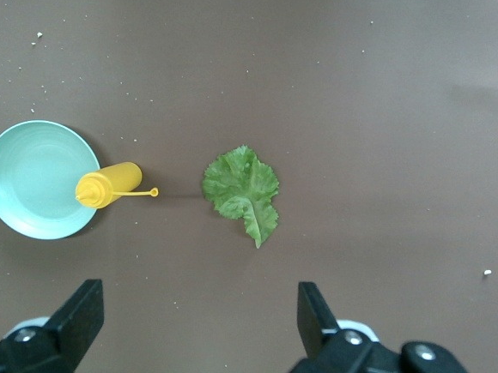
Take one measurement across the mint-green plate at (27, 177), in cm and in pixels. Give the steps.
Physical size ≈ 19.9 cm
Opposite edges: (35, 239), (44, 121)
Apparent size = sqrt((44 - 35)^2 + (239 - 121)^2) = 118 px
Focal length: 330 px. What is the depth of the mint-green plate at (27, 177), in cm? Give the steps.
Distance = focal length * physical size / apparent size = 330 * 19.9 / 118 = 55.7 cm
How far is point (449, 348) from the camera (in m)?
0.587
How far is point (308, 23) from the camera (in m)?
0.521
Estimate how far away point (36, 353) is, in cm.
9.7
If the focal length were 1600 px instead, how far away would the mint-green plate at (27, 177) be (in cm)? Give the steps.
Distance = focal length * physical size / apparent size = 1600 * 19.9 / 118 = 269.8 cm
